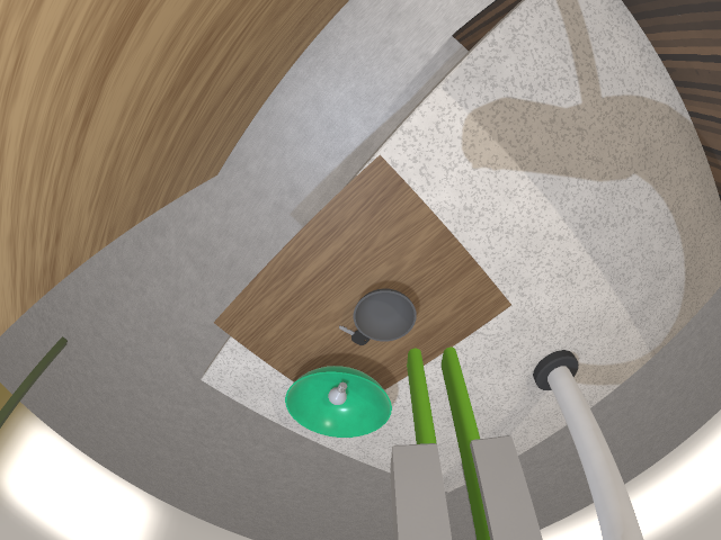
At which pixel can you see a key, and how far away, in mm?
(356, 336), 520 mm

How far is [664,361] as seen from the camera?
5.413 feet

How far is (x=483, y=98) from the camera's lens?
0.35m

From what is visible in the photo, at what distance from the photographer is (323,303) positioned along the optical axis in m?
0.50

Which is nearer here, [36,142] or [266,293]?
[36,142]

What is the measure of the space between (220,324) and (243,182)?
864 millimetres

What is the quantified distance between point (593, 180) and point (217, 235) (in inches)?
52.81

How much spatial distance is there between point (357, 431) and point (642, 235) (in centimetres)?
60.1

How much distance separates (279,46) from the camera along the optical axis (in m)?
0.79

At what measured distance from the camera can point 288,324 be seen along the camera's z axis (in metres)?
0.52

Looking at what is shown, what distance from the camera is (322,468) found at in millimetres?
2203

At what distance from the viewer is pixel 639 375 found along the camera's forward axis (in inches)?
67.05

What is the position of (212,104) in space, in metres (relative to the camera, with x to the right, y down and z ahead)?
(-0.363, -0.401, 0.708)

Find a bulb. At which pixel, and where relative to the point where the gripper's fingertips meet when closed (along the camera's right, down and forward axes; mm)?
(338, 394), offset (-73, 166, 388)

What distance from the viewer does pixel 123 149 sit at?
18.78 inches

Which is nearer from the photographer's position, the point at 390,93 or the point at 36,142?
the point at 36,142

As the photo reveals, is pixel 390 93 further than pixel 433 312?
Yes

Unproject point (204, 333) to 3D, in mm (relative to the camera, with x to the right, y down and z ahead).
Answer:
(-808, 327, 1620)

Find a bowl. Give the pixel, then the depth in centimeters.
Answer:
(384, 315), 49.8 centimeters

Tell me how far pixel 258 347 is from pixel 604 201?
58.9 cm
